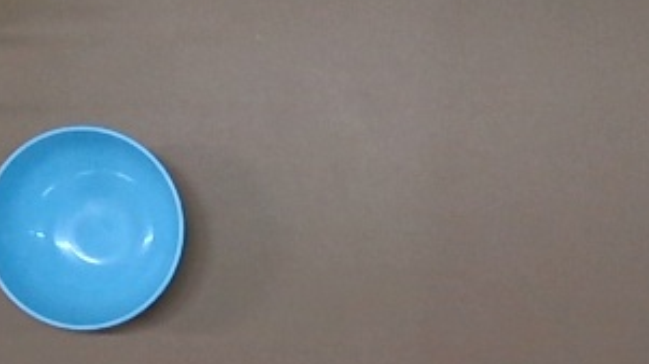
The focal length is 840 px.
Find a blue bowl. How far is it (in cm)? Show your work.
Position in the image: (83, 227)
Edge pixels: (83, 126), (83, 330)
Span in pixels = 330 − 126 = 204 px
Real span ≈ 13.8 cm
Distance from the camera = focal length × real span ÷ span in pixels = 840 × 13.8 ÷ 204 = 56.8 cm
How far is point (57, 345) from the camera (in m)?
0.598
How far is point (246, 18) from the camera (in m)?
0.589
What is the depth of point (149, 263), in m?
0.578
